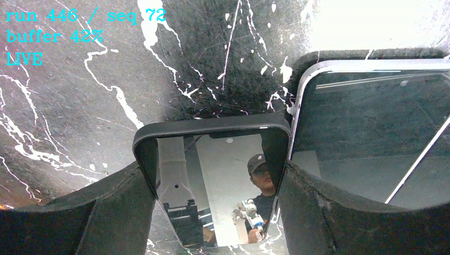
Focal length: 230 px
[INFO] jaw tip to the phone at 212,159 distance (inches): 1.5
